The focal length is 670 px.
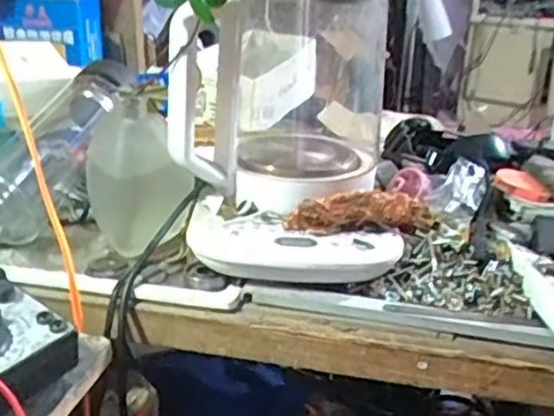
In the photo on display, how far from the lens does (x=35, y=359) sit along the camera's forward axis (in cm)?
40.6

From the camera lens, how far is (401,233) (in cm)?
53.7

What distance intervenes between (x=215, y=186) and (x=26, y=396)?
0.745ft

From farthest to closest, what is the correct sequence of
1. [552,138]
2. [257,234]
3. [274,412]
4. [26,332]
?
[274,412] > [552,138] > [257,234] > [26,332]

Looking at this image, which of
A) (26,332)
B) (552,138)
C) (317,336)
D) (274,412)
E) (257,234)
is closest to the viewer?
(26,332)

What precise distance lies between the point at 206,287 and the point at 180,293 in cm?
2.0

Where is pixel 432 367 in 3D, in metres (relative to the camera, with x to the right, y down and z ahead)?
(0.106, 0.109, 0.462)

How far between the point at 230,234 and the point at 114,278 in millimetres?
95

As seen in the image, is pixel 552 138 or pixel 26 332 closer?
pixel 26 332

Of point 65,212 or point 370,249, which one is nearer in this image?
point 370,249

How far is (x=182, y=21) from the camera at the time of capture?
0.489 meters

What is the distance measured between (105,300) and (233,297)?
98 millimetres

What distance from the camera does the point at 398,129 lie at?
0.653m

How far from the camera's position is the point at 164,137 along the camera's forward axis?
548mm

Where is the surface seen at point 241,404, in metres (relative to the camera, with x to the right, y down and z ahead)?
(-0.042, 0.233, 0.801)

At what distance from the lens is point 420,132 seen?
660 mm

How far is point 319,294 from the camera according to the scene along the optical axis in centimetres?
49.4

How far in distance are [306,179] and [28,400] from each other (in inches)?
10.60

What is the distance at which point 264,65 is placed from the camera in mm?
855

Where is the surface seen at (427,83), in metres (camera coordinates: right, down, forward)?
(0.567, -0.470, 2.553)

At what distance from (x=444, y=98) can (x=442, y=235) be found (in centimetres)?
237.8

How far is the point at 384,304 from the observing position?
1.602ft

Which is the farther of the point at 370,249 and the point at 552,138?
the point at 552,138
